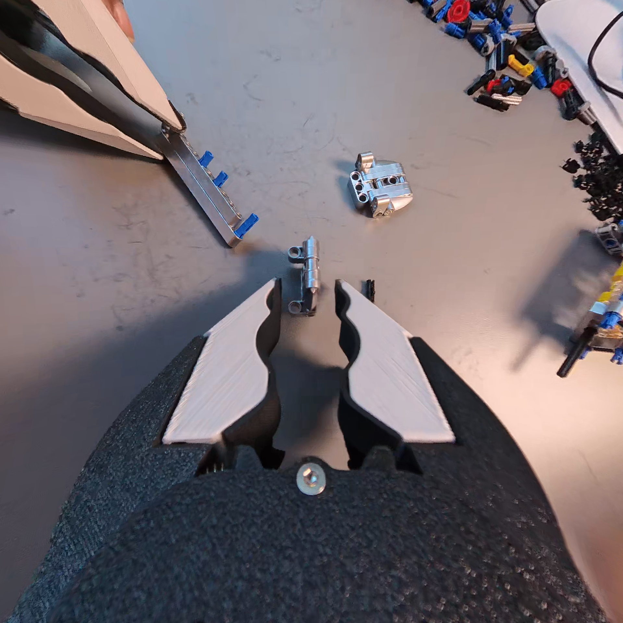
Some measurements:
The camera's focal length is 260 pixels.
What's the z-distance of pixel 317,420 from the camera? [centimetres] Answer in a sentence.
The estimated depth of pixel 317,420 from the camera is 14.6 centimetres.
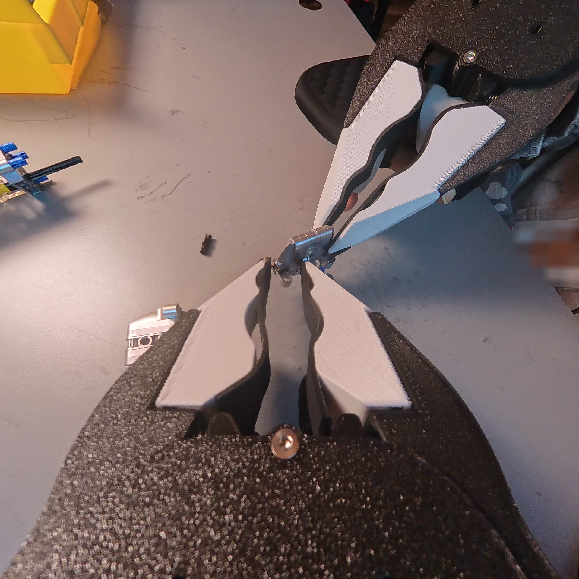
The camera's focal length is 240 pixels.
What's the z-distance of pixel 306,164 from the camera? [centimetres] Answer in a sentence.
The estimated depth of pixel 306,164 from the camera is 23.3 centimetres.
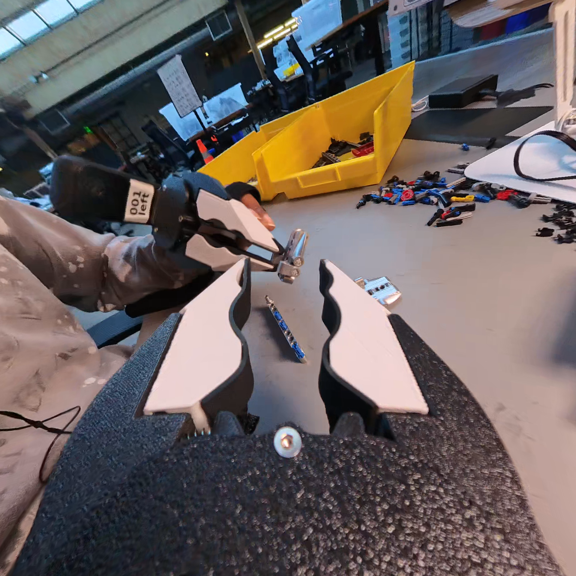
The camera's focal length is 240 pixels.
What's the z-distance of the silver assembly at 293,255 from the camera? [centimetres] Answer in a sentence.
The estimated depth of the silver assembly at 293,255 from the camera is 17.0 centimetres.
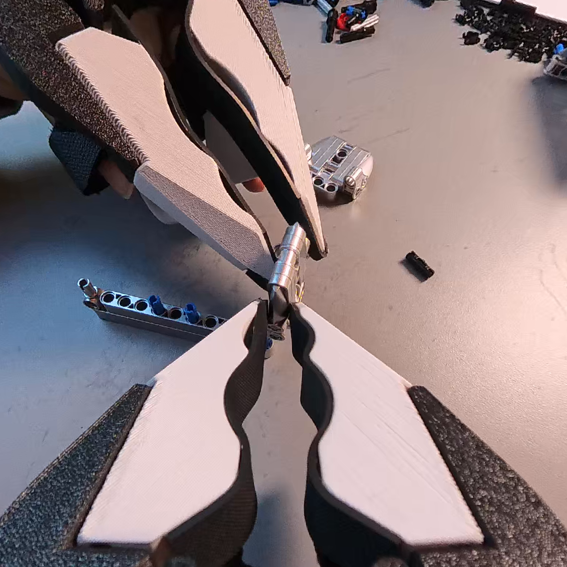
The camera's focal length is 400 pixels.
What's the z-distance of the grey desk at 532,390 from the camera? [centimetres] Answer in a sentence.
The estimated depth of the grey desk at 532,390 from the camera is 17.0 centimetres.
